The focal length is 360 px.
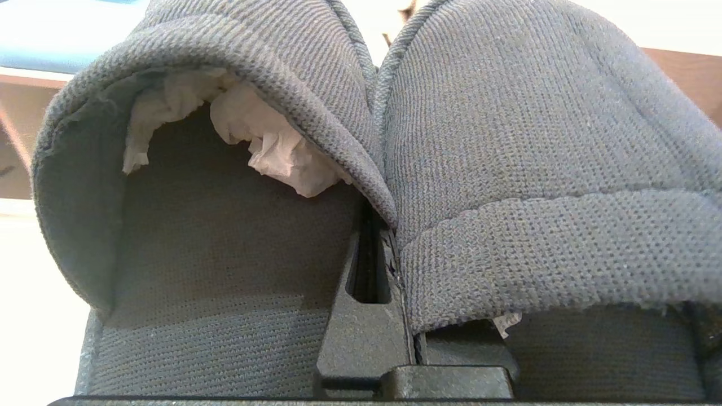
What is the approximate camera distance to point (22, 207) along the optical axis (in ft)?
2.877

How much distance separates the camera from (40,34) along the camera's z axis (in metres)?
0.641

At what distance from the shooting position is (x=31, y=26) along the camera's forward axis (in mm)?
634
